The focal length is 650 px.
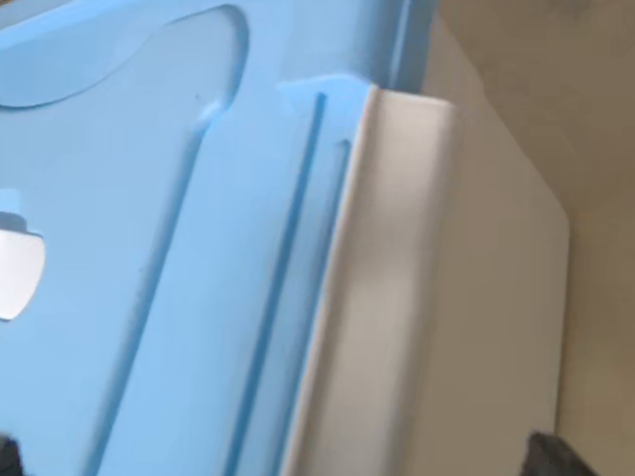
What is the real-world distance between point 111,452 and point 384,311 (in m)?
0.07

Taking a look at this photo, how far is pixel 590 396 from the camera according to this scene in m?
0.27

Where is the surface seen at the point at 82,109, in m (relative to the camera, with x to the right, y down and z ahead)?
(-0.079, -0.041, 0.211)

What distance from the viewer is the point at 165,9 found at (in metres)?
0.21

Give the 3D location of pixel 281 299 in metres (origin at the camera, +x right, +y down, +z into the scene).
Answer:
(-0.007, 0.010, 0.133)

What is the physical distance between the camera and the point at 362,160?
129mm

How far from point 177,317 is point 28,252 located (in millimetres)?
78

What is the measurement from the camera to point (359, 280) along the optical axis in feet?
0.41

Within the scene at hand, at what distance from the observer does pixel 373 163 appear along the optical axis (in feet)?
0.43

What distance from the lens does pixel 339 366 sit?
123 mm

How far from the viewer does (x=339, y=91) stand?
0.14 metres

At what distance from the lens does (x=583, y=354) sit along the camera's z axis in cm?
27.2

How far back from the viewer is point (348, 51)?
13.6 centimetres

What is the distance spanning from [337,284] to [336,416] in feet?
0.07

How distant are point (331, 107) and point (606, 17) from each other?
0.729ft

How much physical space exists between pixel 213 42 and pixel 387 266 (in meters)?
0.09

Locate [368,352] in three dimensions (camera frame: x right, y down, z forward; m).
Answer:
(0.009, 0.018, 0.123)
